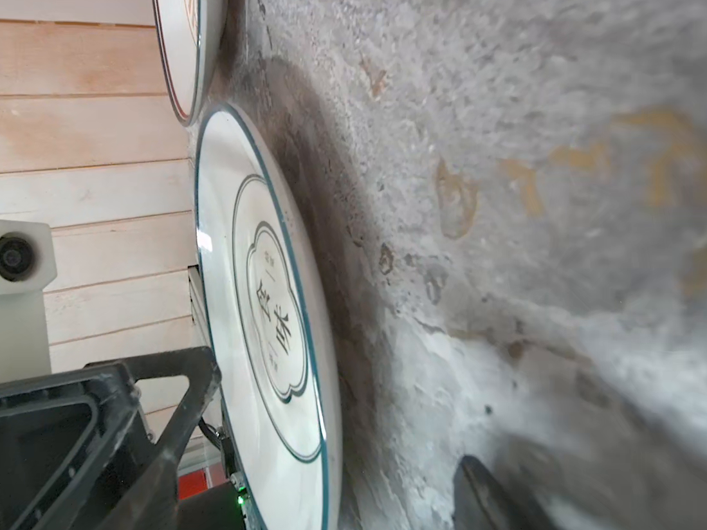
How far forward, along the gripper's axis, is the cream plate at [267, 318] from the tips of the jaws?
0.114m

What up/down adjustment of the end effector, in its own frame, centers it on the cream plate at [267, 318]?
0.043m down

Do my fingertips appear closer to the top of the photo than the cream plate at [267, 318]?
No

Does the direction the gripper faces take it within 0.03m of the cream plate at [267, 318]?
No

